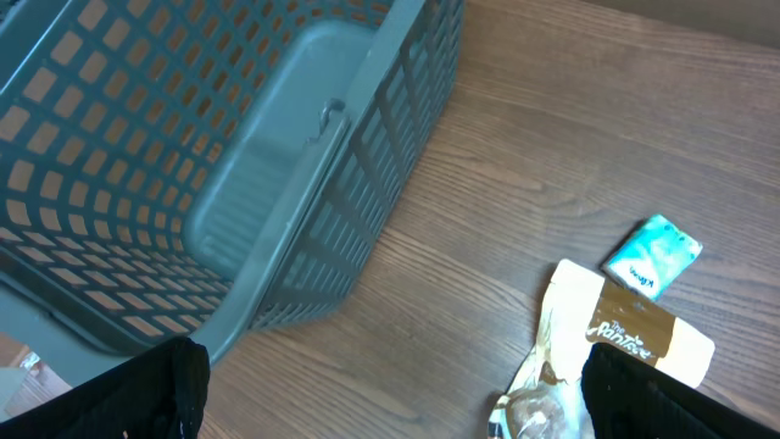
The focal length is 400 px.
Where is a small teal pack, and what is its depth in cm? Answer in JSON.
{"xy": [659, 250], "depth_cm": 37.7}
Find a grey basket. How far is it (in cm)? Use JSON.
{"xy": [217, 122], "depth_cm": 47.2}
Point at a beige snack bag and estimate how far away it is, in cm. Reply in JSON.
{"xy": [594, 312], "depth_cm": 35.9}
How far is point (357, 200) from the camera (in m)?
0.30
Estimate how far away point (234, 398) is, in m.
0.45
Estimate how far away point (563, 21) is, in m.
0.50
